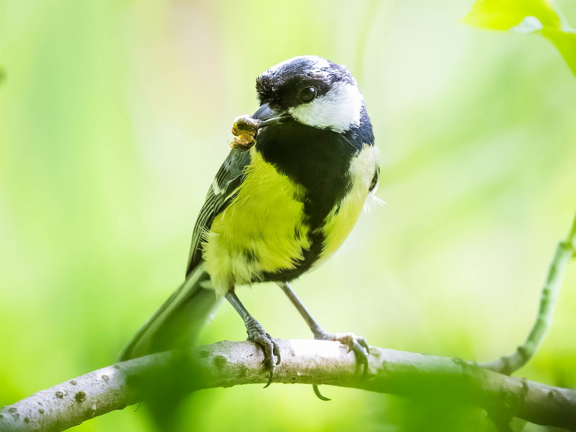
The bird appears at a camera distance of 211 millimetres.
